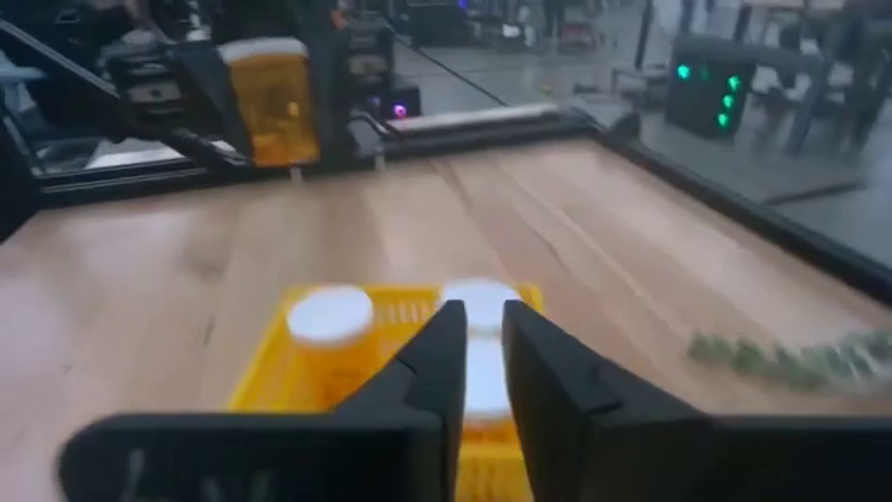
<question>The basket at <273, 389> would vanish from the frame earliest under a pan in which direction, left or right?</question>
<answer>right</answer>
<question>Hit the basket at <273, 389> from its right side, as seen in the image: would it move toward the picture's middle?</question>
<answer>no</answer>
